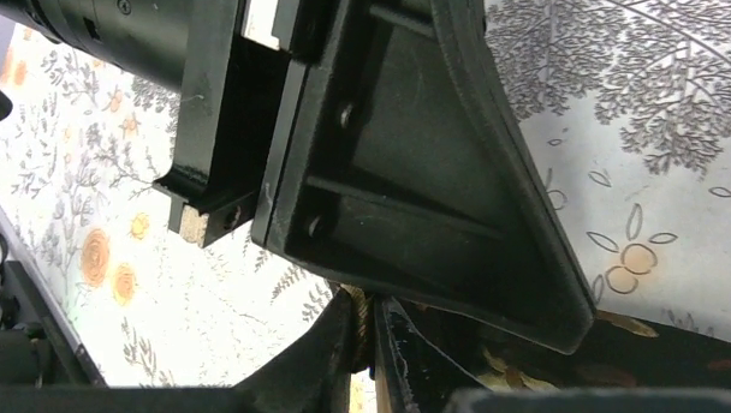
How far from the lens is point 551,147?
175 millimetres

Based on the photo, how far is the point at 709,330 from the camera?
0.464 feet

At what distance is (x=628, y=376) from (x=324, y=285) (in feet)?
0.408

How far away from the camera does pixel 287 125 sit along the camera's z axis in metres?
0.115

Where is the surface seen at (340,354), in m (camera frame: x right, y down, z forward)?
(-0.005, 0.030, 0.104)

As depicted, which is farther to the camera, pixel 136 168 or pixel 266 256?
pixel 136 168

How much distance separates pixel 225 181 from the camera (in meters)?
0.119

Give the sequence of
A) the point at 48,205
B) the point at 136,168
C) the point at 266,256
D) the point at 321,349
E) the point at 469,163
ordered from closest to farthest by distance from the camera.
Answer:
the point at 321,349, the point at 469,163, the point at 266,256, the point at 136,168, the point at 48,205

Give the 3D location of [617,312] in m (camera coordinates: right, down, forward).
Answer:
(0.077, 0.033, 0.156)

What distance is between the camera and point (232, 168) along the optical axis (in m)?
0.120

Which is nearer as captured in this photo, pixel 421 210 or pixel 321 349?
pixel 321 349

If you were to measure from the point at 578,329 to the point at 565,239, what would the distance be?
0.023 meters

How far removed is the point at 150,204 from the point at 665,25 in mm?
273

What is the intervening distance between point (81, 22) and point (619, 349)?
16.9 centimetres

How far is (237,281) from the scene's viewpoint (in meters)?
0.259

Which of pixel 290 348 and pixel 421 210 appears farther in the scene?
pixel 421 210

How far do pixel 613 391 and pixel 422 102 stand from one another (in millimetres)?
91

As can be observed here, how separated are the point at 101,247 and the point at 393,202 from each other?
0.939 ft

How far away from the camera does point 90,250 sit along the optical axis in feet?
1.151

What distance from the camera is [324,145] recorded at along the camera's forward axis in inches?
4.69

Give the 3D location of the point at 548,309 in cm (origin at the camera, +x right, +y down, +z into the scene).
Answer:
(4.5, 2.5, 12.7)

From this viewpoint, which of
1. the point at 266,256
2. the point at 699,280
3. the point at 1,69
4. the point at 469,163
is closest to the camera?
the point at 469,163

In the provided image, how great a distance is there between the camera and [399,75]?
11.6 cm
